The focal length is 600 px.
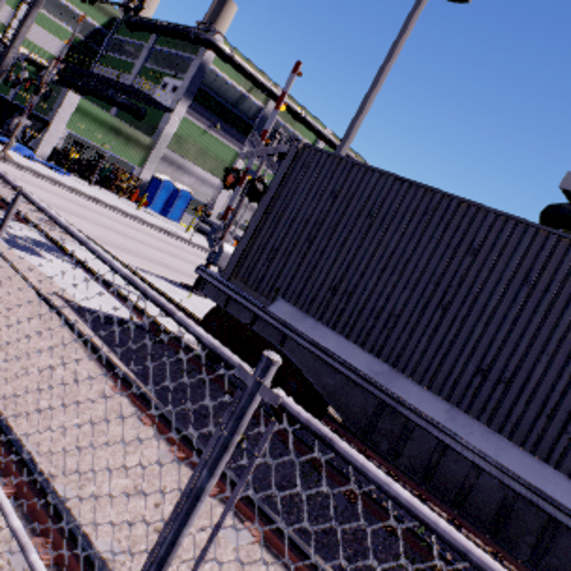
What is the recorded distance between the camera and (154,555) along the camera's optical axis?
1.96 metres

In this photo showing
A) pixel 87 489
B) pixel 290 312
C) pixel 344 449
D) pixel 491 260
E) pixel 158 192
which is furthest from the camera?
pixel 158 192

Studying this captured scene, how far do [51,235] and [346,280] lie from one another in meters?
9.01

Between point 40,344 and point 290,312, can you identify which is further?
point 290,312

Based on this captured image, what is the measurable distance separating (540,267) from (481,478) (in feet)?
8.09

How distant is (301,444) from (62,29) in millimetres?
57478

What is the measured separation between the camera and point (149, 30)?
2031 inches

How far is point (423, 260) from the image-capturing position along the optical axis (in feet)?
25.7

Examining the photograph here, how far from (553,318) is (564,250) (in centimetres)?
80

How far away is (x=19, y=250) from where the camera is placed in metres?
11.7

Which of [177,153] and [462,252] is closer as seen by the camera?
[462,252]

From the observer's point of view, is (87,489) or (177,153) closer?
(87,489)

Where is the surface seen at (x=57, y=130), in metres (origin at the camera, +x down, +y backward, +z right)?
(-11.00, -42.65, -15.95)

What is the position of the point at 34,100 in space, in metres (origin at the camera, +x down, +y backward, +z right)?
(-8.64, -28.09, -11.56)

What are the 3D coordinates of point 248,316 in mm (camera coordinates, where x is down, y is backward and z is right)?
(458, -9395, -549)

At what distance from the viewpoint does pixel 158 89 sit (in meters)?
50.4

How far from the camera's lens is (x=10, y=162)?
28.5m

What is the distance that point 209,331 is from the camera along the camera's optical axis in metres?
9.87

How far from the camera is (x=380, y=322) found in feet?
26.4

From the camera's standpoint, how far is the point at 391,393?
7.37 meters

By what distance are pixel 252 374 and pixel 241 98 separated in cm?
5288

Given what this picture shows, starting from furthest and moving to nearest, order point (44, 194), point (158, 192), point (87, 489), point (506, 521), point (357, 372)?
point (158, 192), point (44, 194), point (357, 372), point (506, 521), point (87, 489)

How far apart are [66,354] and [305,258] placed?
11.9 feet
